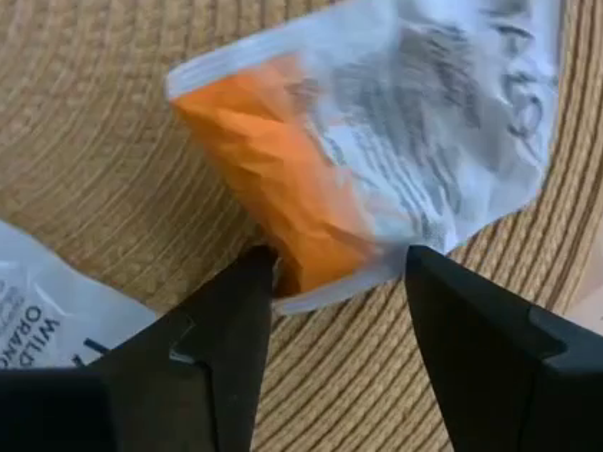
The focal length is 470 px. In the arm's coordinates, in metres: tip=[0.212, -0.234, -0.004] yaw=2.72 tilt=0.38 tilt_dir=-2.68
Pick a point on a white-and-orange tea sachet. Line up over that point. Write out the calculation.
White-and-orange tea sachet: at (371, 123)
Spot straight below the gripper: (349, 269)
Gap right in the picture ≈ 0.003 m
Gap up in the picture ≈ 0.034 m
Picture right, in the arm's axes = (cos(yaw), sin(yaw)) = (cos(2.72), sin(2.72)) = (-0.912, 0.409)
Picture up, in the arm's axes = (-sin(yaw), cos(yaw)) = (-0.409, -0.912)
Move = gap right × picture right + gap up × picture up = 0.003 × (-0.912, 0.409) + 0.034 × (-0.409, -0.912) = (-0.017, -0.030) m
New position = tip + move = (0.212, -0.234) + (-0.017, -0.030) = (0.195, -0.264) m
Length of the move = √((-0.017)² + (-0.030)²) = 0.034 m
Lined up already (within 0.02 m)? 0.034 ≥ 0.02, so no
